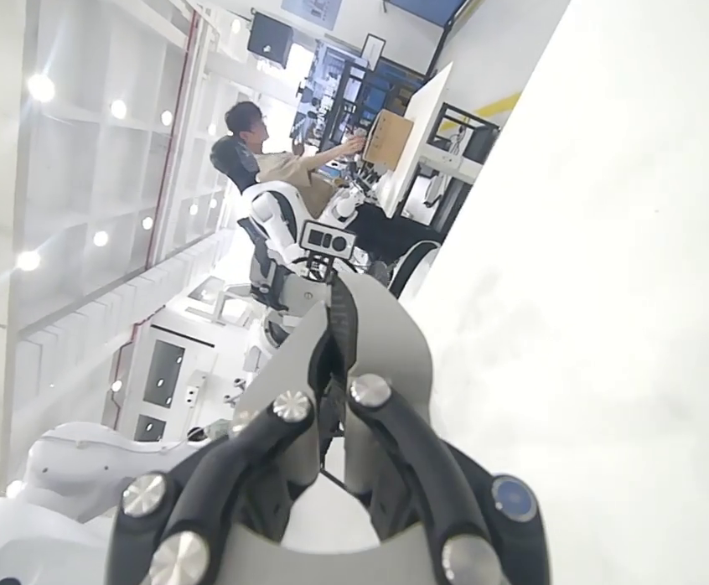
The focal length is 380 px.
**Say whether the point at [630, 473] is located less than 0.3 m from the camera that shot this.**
yes

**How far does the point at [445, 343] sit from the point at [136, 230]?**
5.204 m

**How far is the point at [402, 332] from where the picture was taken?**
0.103 m

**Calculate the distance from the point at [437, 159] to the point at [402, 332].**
1.675 m

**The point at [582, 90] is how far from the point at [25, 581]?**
0.723 m

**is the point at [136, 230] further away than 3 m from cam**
yes

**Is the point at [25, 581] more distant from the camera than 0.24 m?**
yes

